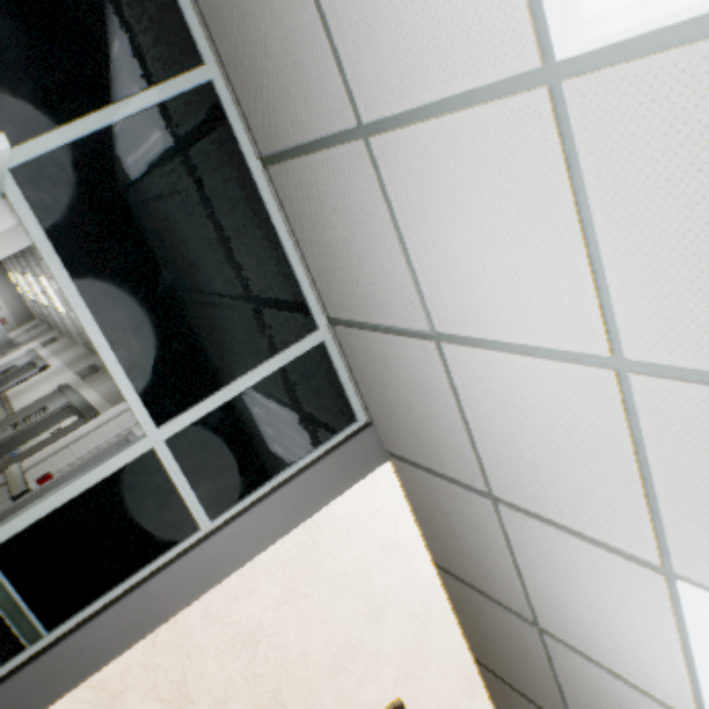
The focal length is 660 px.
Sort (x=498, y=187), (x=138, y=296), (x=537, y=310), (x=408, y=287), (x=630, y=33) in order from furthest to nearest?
(x=138, y=296) > (x=408, y=287) > (x=537, y=310) > (x=498, y=187) > (x=630, y=33)

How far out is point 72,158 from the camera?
3.24m

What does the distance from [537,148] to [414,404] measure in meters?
1.81

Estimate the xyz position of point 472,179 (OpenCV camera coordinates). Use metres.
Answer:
(0.42, -0.63, 2.52)

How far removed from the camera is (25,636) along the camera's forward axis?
3.34 m

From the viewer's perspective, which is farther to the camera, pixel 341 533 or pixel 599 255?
pixel 341 533

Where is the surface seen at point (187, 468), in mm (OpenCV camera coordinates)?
(-998, 680, 3761)

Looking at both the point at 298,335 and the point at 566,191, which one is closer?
the point at 566,191

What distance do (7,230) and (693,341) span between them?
8377 mm

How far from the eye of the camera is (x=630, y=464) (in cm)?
264

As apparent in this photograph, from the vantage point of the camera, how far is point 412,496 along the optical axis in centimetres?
444

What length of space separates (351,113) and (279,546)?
2.59 meters

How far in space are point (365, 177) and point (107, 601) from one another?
270 centimetres

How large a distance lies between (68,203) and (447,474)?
8.37 ft

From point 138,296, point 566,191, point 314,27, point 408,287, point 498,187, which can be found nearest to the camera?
point 566,191

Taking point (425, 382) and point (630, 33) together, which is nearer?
point (630, 33)

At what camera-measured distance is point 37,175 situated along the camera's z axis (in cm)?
315

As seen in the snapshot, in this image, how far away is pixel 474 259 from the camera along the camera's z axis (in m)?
2.74

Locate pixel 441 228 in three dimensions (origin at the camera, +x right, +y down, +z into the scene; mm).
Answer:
(343, -509, 2801)

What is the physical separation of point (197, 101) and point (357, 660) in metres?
3.78

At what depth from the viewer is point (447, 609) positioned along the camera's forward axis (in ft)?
16.3

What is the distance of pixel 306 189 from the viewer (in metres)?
3.49

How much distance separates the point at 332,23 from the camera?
2688 millimetres
